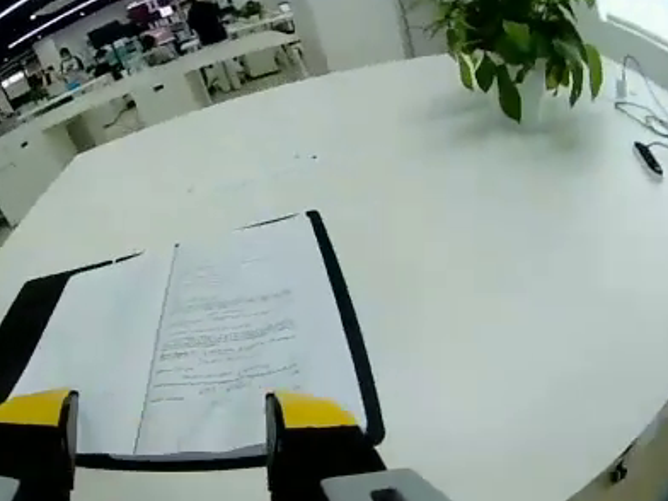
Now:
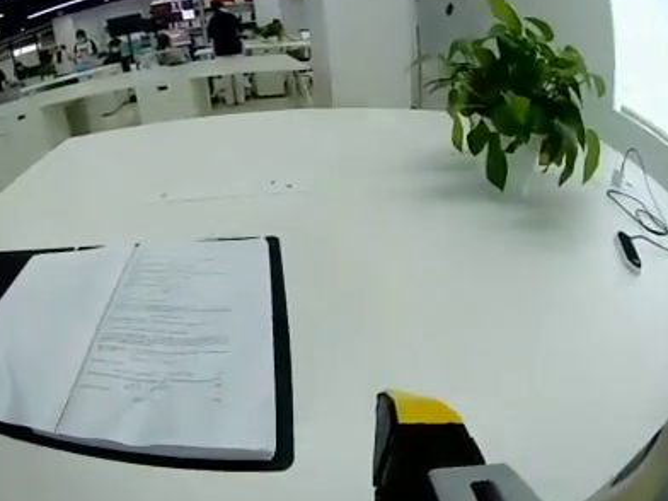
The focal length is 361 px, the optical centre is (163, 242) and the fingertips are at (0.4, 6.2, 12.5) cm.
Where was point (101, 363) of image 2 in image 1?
[169, 373]
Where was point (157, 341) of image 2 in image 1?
[222, 339]
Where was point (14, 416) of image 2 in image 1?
[88, 445]
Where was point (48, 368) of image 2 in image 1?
[114, 389]
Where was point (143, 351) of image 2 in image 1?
[210, 352]
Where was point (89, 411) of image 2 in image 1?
[167, 425]
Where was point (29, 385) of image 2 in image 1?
[97, 410]
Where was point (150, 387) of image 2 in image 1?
[226, 388]
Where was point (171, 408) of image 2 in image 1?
[251, 405]
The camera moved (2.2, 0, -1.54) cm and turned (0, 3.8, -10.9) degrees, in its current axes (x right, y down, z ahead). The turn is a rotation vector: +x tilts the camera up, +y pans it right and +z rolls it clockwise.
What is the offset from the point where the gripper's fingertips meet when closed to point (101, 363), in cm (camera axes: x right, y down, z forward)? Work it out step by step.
Match in image 1: (169, 373)
Lens distortion: too large to triangulate
Depth ≈ 33.7 cm
Right of the camera ≈ -6.1 cm
Down from the camera ≈ 11.9 cm
From the fingertips = (right, down, depth) − fingertips = (-6.1, 11.9, 33.7) − (0.4, 6.2, 12.5) = (-6.5, 5.7, 21.2) cm
Would closing now pinch that exact spot? no
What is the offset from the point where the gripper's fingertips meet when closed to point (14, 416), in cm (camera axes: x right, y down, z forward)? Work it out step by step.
Match in image 1: (88, 445)
Lens distortion: too large to triangulate
Depth ≈ 29.6 cm
Right of the camera ≈ -14.3 cm
Down from the camera ≈ 16.7 cm
From the fingertips = (right, down, depth) − fingertips = (-14.3, 16.7, 29.6) − (0.4, 6.2, 12.5) = (-14.7, 10.5, 17.1) cm
Would closing now pinch that exact spot? no
